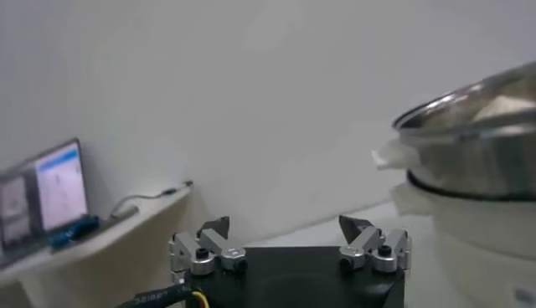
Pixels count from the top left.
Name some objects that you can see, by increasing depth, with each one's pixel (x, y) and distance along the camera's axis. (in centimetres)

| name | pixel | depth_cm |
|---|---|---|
| white electric cooker | [467, 154] | 23.5 |
| stainless steel steamer pot | [442, 148] | 25.5 |
| black cable | [168, 192] | 69.4 |
| laptop | [41, 196] | 79.4 |

